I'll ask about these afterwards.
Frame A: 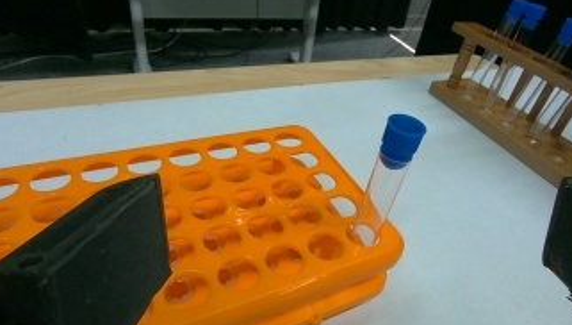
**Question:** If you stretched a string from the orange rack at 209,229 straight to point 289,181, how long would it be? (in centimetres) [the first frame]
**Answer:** 5.7

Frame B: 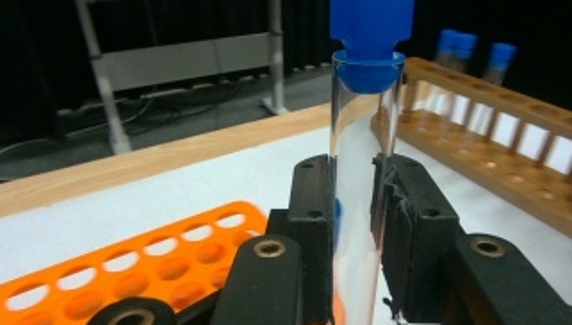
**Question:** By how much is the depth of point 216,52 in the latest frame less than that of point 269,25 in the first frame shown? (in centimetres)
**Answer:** 55.5

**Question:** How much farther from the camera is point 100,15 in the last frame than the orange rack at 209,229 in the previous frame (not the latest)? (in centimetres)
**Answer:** 151.6

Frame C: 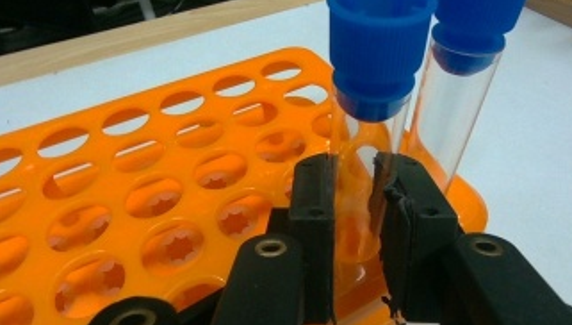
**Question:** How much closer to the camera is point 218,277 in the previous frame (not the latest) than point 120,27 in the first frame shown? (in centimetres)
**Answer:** 180.2

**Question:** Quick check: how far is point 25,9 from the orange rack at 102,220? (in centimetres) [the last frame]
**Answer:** 176.6

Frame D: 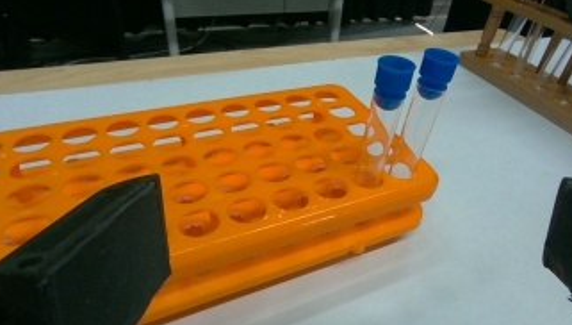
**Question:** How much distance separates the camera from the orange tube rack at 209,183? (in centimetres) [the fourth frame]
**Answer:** 19.8

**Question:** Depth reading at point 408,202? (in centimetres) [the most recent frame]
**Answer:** 20.7

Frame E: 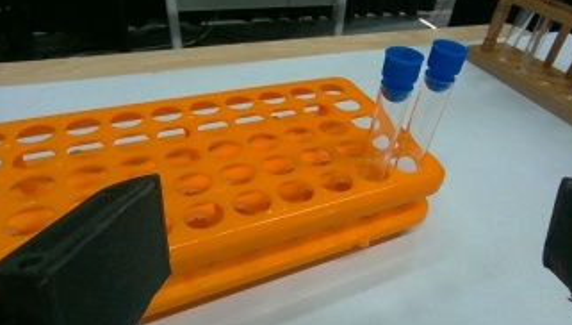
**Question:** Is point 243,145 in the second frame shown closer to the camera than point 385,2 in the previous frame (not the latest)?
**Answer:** yes

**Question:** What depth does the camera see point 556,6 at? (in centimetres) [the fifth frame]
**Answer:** 35.7

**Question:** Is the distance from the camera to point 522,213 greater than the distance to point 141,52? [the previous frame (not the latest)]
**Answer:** no

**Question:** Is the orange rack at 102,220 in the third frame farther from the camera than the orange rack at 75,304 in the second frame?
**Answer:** no

